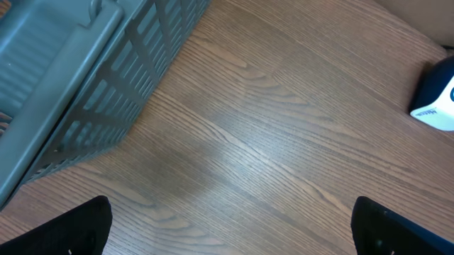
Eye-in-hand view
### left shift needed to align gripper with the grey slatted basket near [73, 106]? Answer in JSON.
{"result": true}

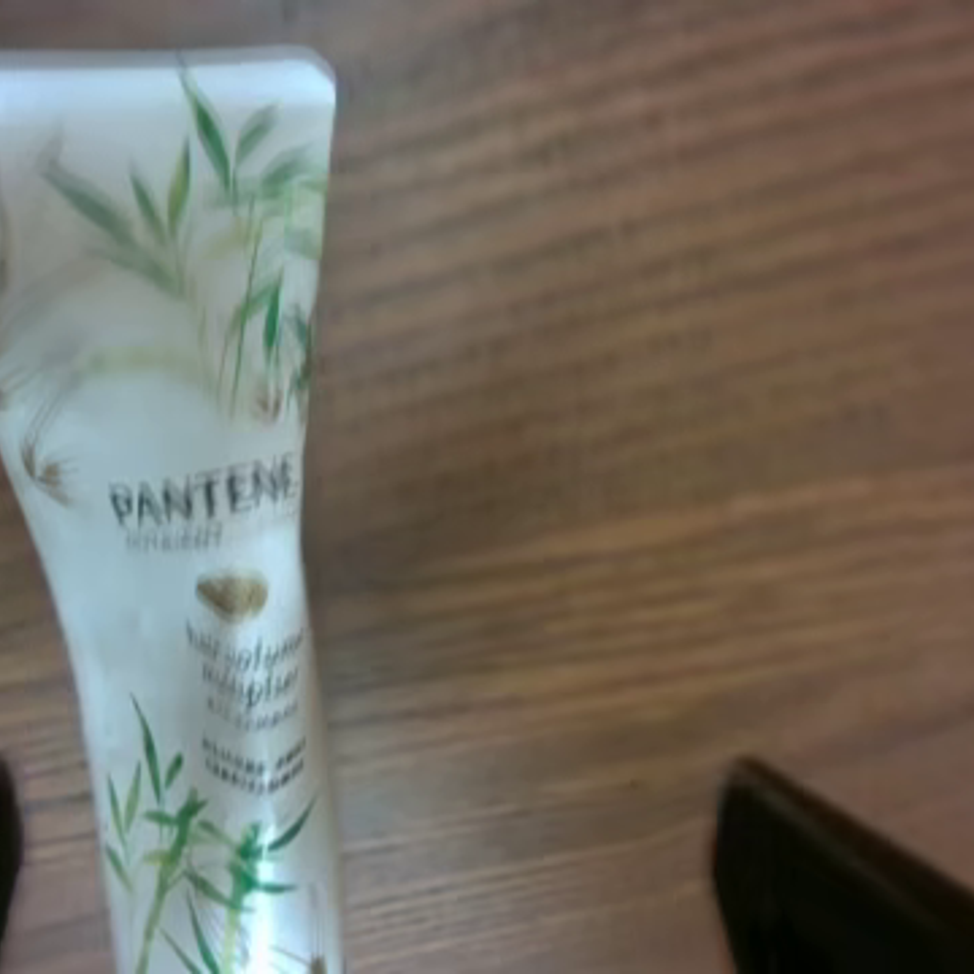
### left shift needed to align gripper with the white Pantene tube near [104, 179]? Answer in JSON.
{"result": true}

